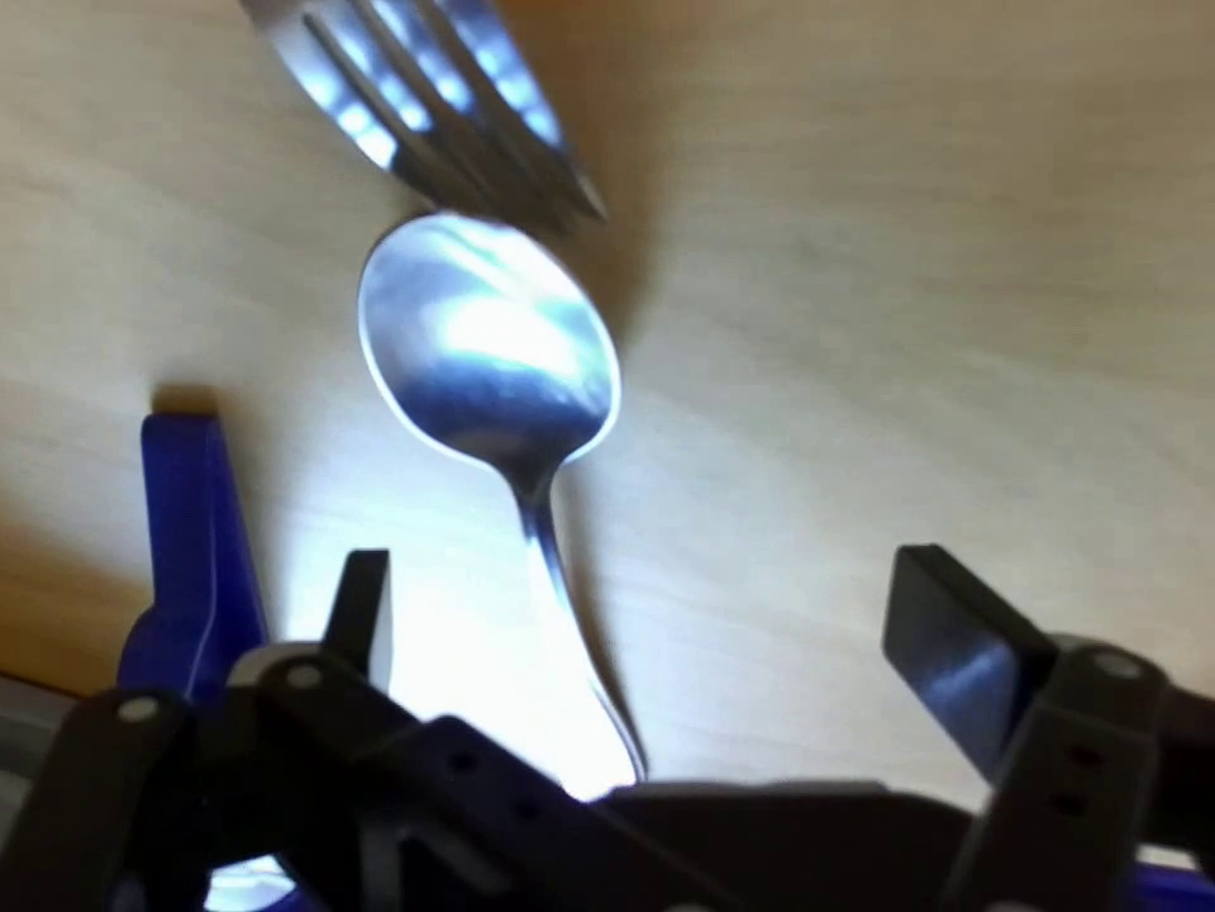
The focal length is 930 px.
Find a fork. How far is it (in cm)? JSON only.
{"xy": [429, 100], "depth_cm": 12.4}
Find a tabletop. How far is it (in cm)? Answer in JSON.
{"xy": [859, 379], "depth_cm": 16.2}
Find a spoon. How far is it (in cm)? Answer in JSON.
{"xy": [499, 379], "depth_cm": 16.2}
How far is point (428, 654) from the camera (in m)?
0.236
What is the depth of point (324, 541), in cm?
21.2
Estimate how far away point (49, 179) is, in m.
0.159
